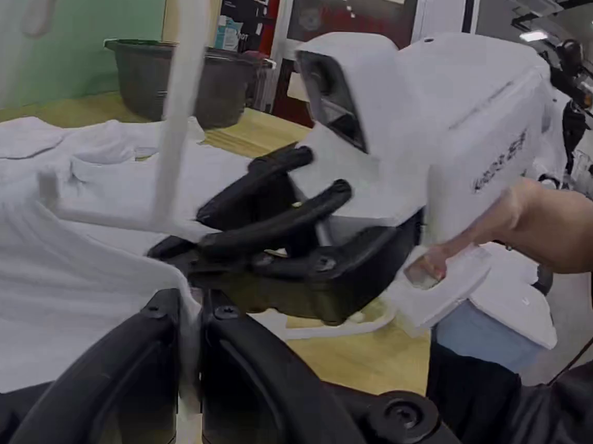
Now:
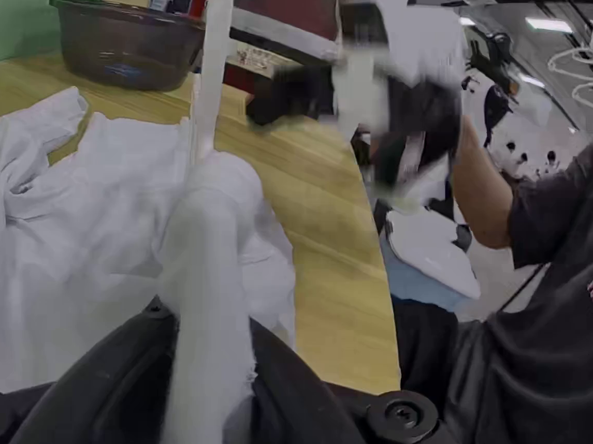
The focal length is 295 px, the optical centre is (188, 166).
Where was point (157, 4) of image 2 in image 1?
[228, 44]
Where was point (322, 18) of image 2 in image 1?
hidden
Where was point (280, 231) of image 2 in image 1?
hidden
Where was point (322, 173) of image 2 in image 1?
hidden
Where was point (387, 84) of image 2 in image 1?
moved
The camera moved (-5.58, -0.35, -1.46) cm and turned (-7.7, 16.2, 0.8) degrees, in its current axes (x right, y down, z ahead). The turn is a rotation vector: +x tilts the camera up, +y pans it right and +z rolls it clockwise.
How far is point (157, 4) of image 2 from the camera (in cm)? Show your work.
In image 1: (228, 44)
Lens distortion: too large to triangulate
Depth ≈ 186.4 cm
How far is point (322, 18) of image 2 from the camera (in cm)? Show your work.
In image 1: hidden, so can't triangulate
Depth ≈ 113.6 cm
